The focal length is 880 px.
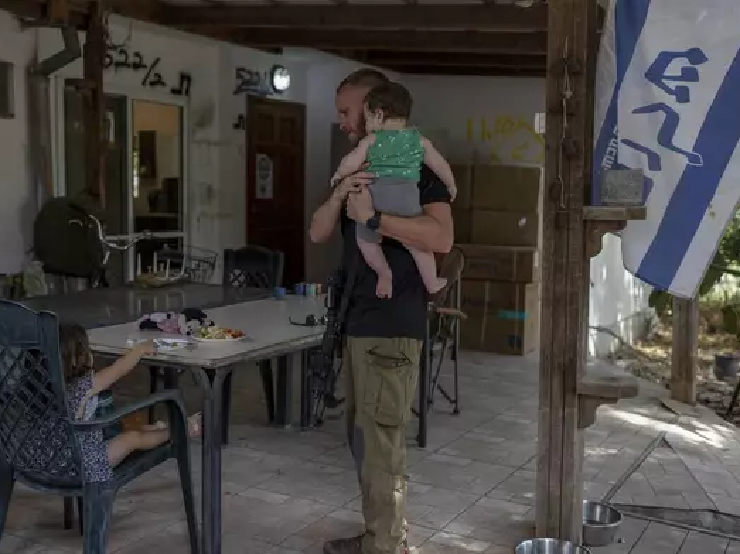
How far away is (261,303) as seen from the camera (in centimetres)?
446

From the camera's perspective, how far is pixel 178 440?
2.91m

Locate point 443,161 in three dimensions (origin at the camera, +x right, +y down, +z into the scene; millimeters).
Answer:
(239, -375, 2870)

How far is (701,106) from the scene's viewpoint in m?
2.93

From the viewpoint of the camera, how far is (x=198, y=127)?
7089 mm

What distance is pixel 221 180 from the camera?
7.36m

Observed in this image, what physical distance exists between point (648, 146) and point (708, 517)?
1.68m

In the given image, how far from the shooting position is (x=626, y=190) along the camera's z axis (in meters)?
2.93

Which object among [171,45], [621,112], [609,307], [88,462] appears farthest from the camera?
[609,307]

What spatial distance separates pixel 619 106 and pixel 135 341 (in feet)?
6.32

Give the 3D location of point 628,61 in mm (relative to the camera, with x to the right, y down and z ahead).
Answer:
(880, -733, 3015)

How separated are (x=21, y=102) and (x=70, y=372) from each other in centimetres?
349

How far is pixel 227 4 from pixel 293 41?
109 centimetres

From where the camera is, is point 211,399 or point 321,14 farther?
point 321,14

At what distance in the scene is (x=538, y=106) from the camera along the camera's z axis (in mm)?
8735

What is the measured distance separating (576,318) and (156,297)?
7.60 ft

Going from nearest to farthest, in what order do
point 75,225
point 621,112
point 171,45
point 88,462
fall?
point 88,462 → point 621,112 → point 75,225 → point 171,45

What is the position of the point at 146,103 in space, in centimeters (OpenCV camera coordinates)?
(-170, -132, 667)

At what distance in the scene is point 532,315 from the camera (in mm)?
7574

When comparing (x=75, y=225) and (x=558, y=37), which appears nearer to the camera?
(x=558, y=37)

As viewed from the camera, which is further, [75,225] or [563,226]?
[75,225]

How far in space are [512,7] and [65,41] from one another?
2852mm

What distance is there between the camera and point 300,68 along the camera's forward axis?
840 centimetres
